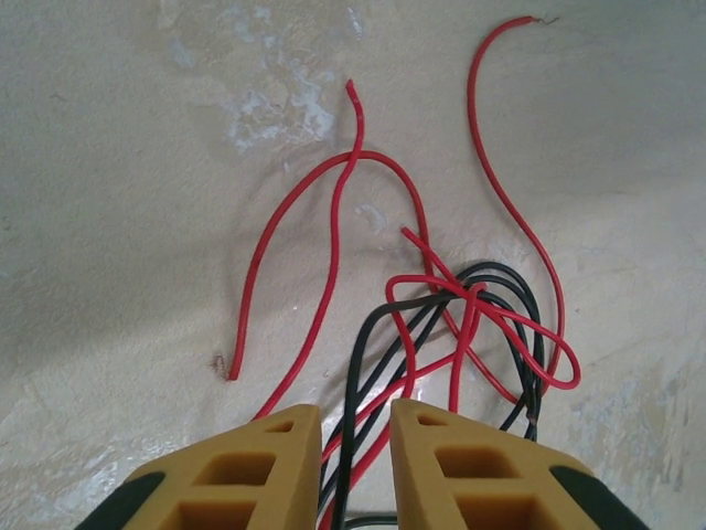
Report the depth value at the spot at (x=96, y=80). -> 13.4 cm
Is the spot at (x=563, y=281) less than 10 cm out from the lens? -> no
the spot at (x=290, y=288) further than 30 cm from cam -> no
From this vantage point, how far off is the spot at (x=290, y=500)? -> 5.7 cm
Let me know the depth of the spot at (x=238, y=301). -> 15.5 cm
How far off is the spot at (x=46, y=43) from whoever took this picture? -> 12.8 cm
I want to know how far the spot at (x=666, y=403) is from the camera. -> 26.9 cm
